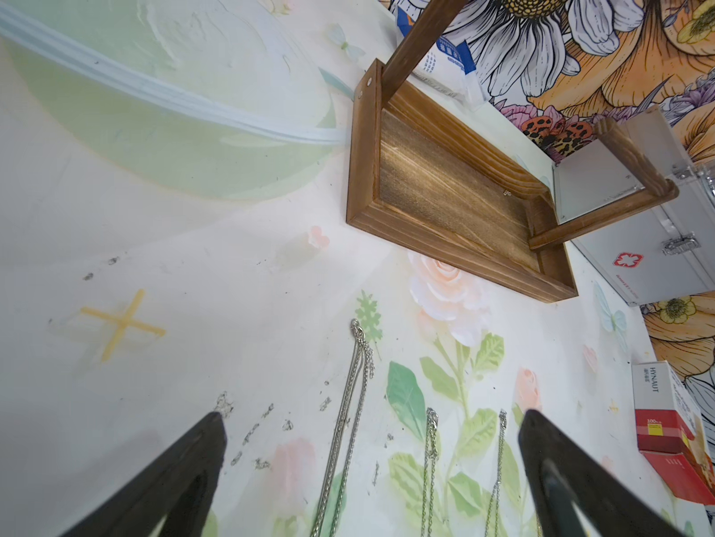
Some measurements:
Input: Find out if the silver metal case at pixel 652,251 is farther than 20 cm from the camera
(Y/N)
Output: Y
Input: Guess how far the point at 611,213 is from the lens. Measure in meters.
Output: 0.316 m
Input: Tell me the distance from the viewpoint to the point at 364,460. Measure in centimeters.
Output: 18.8 cm
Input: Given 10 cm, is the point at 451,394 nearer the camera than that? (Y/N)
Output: N
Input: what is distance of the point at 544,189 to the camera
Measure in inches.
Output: 15.8 in
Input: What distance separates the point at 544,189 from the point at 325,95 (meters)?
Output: 0.319 m
